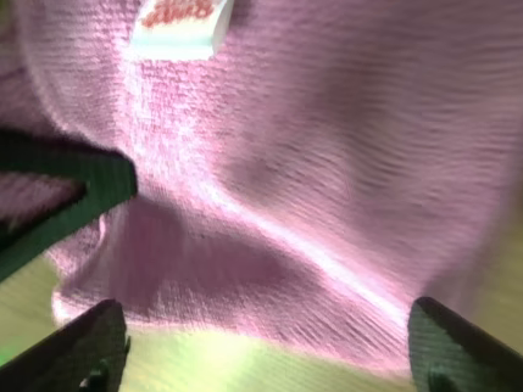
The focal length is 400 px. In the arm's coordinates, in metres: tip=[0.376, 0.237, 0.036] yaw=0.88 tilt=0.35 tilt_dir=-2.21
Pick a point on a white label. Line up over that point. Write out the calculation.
White label: pixel (181, 28)
Where the gripper would land: (307, 235)
Gap right in the picture ≈ -0.031 m
Gap up in the picture ≈ 0.064 m
Picture right, in the arm's axes = (cos(yaw), sin(yaw)) = (cos(0.88), sin(0.88)) = (0.637, 0.771)
Picture up, in the arm's axes = (-sin(yaw), cos(yaw)) = (-0.771, 0.637)
Move = gap right · picture right + gap up · picture up = -0.031 · (0.637, 0.771) + 0.064 · (-0.771, 0.637) = (-0.069, 0.017) m
Goal = tip + move = (0.376, 0.237) + (-0.069, 0.017) = (0.307, 0.254) m
Distance to move = √((-0.069)² + 0.017²) = 0.071 m
Lined up already (within 0.02 m)? 0.071 ≥ 0.02, so no
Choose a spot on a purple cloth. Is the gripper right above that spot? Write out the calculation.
Purple cloth: pixel (329, 147)
Where the gripper would land: (307, 235)
Gap right in the picture ≈ 0.004 m
Gap up in the picture ≈ 0.031 m
Picture right, in the arm's axes = (cos(yaw), sin(yaw)) = (cos(0.88), sin(0.88)) = (0.637, 0.771)
Picture up, in the arm's axes = (-sin(yaw), cos(yaw)) = (-0.771, 0.637)
Move = gap right · picture right + gap up · picture up = 0.004 · (0.637, 0.771) + 0.031 · (-0.771, 0.637) = (-0.021, 0.023) m
Goal = tip + move = (0.376, 0.237) + (-0.021, 0.023) = (0.355, 0.260) m
Distance to move = √((-0.021)² + 0.023²) = 0.031 m
Lined up (within 0.02 m)? 0.031 ≥ 0.02, so no
